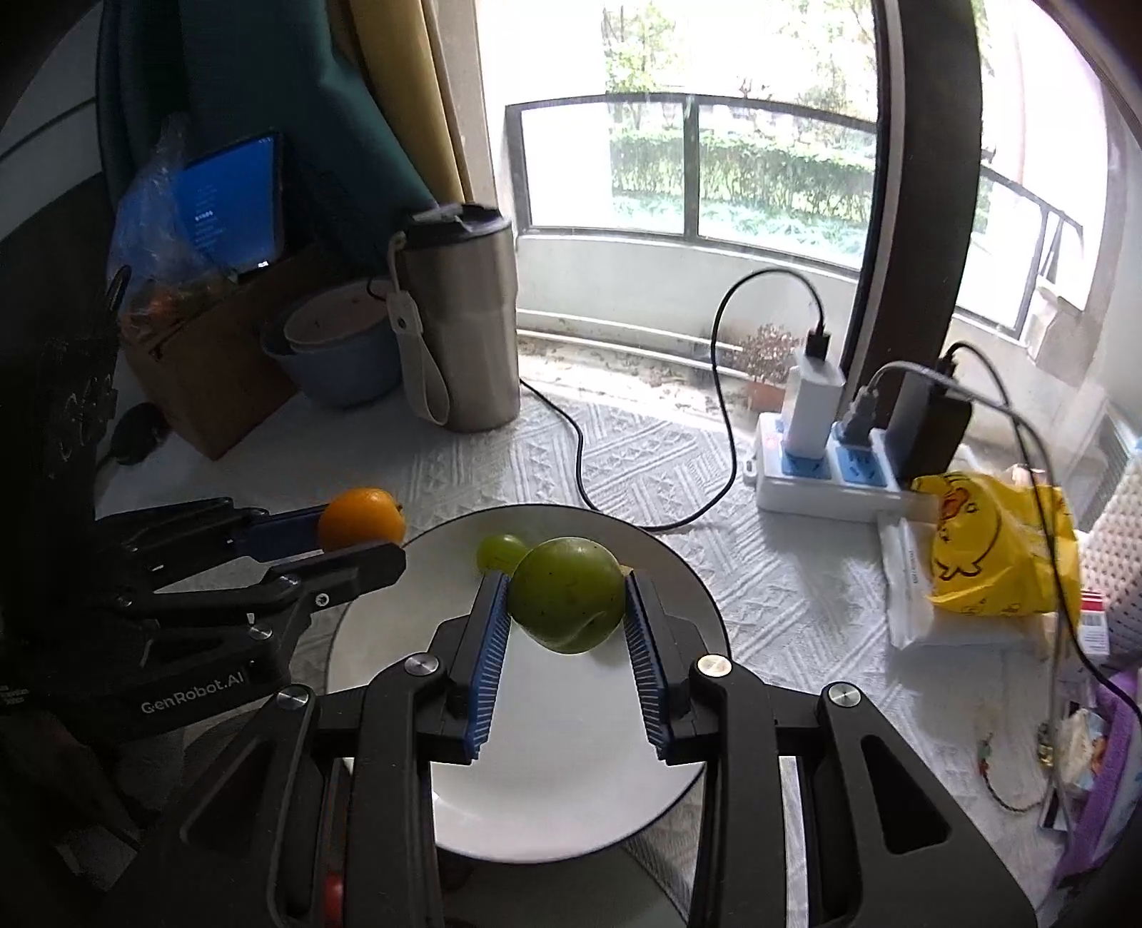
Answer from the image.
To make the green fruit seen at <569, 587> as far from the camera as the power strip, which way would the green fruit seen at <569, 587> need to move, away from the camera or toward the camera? Away from the camera
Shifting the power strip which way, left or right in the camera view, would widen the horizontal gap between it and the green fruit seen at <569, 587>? Right
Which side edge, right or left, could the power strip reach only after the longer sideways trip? Left
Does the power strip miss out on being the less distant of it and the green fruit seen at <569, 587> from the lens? Yes
